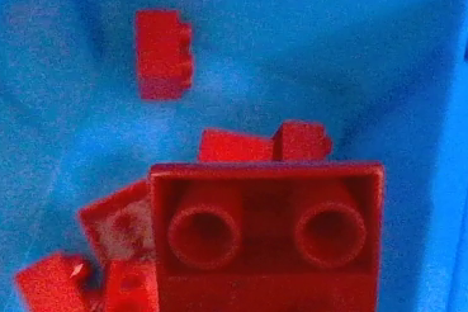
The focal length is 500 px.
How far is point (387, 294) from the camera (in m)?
0.142
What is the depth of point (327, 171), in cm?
6.5
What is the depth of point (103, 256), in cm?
20.1
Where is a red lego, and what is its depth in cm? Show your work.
Pixel: (165, 66)
Edges: (164, 10), (164, 99)
Apparent span = 99 - 10 = 89 px
Actual span ~ 4.1 cm
Depth = focal length * actual span / apparent span = 500 * 4.1 / 89 = 23.0 cm
